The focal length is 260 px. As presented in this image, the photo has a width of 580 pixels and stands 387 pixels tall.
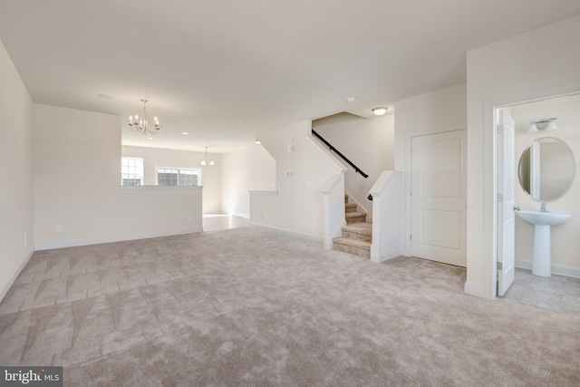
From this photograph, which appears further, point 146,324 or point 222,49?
point 222,49

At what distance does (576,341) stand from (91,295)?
14.3 feet

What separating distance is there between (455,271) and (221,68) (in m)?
4.09

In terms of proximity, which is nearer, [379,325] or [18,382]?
[18,382]

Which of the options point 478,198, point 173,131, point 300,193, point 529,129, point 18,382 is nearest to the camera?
point 18,382

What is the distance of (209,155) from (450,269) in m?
9.90

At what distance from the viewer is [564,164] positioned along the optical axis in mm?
3408

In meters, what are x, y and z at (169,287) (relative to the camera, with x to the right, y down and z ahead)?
(-1.39, 1.09, 2.98)

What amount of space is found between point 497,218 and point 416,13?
7.18 ft

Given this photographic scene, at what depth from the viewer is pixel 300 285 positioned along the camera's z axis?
3025mm

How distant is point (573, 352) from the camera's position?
182 cm

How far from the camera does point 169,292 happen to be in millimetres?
2852

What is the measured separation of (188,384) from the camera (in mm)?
1510

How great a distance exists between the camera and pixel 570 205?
11.0 ft

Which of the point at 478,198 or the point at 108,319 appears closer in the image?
the point at 108,319

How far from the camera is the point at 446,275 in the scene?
3389 millimetres

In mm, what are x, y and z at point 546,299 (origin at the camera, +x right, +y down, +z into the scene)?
(2639, 1089, 2654)

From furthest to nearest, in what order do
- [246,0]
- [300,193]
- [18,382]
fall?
[300,193] > [246,0] > [18,382]

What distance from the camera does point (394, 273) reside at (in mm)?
3477

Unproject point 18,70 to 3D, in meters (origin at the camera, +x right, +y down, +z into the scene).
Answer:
(-3.49, -1.58, 3.32)

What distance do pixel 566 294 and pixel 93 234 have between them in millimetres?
7414

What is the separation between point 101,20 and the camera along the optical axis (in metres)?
2.30

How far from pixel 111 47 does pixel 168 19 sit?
94cm
